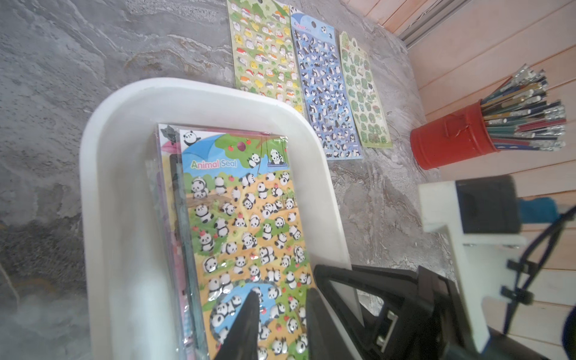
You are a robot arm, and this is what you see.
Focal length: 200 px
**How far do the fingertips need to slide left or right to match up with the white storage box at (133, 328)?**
left: 4.0 in

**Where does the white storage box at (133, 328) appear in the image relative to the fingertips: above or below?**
below

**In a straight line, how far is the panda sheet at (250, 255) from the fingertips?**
2.3 in

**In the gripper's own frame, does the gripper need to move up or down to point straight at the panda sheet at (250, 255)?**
down

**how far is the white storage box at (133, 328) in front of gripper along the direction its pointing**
0.7 in

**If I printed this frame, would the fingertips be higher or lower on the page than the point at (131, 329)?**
higher

